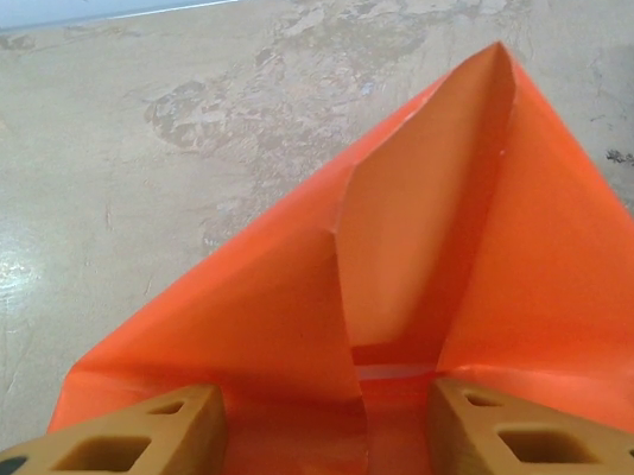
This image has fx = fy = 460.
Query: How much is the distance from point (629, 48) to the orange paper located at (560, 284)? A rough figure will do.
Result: It comes to 42 cm.
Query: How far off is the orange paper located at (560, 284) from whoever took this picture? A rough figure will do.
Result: Roughly 8 cm.
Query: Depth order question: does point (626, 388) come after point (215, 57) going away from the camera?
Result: No
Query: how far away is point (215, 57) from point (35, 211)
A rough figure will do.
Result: ~19 cm
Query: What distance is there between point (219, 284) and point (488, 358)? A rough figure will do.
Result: That's roughly 5 cm.
